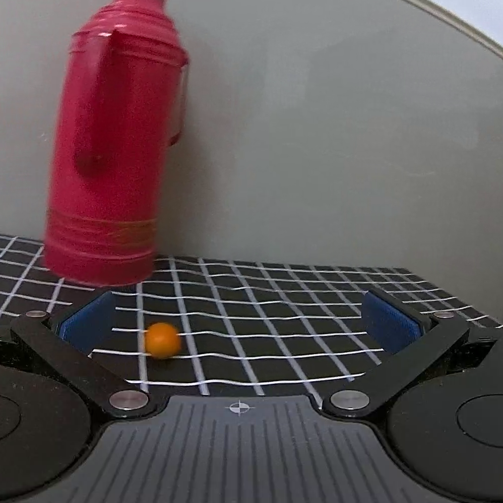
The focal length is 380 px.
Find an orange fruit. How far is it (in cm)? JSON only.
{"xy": [163, 339], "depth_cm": 28.1}
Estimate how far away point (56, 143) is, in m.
0.385
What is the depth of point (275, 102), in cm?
56.3
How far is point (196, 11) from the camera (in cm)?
50.7
